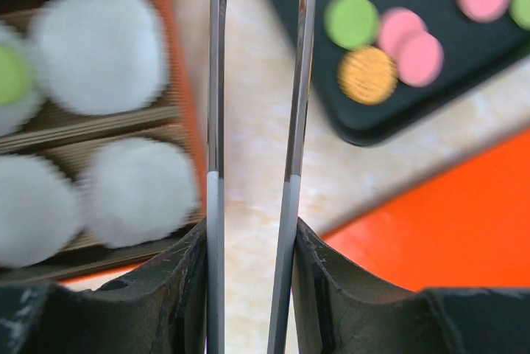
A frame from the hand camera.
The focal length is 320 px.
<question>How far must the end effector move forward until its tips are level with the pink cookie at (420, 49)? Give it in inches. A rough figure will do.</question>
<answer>7</answer>
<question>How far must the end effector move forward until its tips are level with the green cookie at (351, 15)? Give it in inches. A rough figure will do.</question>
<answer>8</answer>
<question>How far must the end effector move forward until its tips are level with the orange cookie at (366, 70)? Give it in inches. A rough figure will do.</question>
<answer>7</answer>
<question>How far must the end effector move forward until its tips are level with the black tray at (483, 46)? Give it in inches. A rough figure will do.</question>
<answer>8</answer>
